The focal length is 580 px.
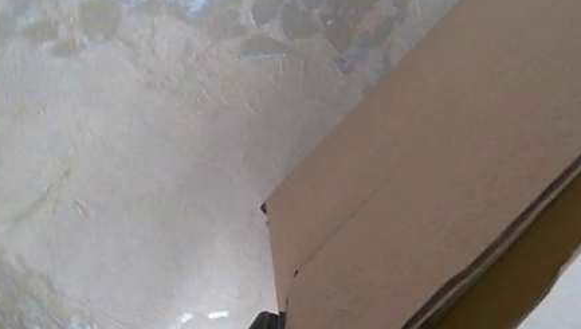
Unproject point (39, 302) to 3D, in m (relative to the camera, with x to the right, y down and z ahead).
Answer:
(-0.107, 0.059, 0.248)

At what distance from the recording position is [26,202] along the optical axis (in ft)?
0.823

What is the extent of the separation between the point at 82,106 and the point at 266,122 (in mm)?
78

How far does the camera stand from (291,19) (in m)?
0.258

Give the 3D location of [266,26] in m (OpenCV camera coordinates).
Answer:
(-0.010, -0.059, 0.258)

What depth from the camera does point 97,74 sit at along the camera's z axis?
25.5 cm

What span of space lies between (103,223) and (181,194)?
3.5cm

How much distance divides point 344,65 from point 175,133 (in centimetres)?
7.9

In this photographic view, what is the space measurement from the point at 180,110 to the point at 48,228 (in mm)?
75

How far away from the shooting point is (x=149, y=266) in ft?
0.819

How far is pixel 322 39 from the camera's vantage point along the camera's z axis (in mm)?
258

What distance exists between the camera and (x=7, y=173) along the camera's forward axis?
9.90 inches

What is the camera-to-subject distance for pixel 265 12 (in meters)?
0.258

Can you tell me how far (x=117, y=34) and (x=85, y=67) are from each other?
0.020 meters

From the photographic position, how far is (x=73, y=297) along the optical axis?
24.8cm

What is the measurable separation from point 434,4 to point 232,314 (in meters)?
0.163

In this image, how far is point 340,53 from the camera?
0.258 meters

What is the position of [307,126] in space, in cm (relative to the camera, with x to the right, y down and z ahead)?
(0.8, -1.6, 25.5)
